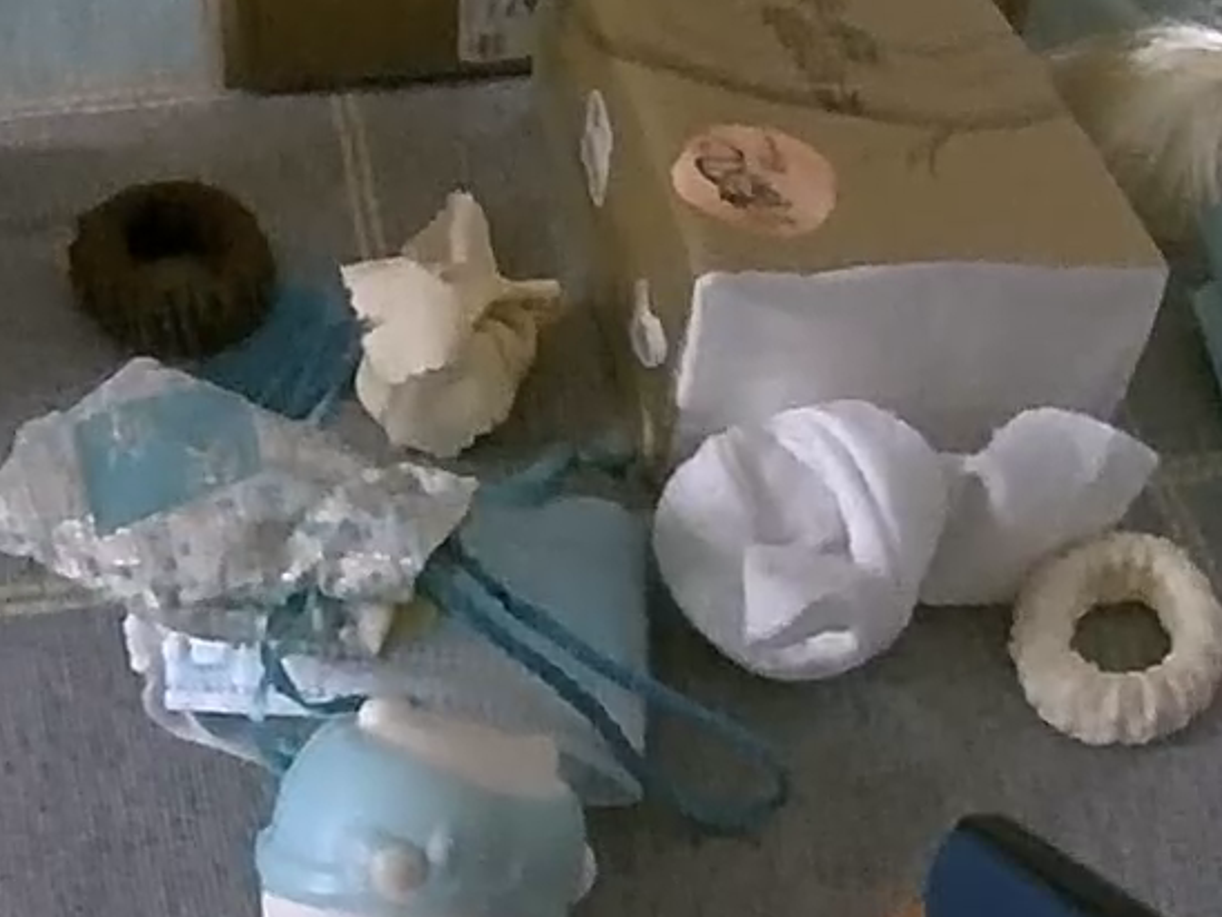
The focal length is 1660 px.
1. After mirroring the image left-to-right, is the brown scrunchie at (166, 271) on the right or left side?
right
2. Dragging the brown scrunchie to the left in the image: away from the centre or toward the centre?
away from the centre
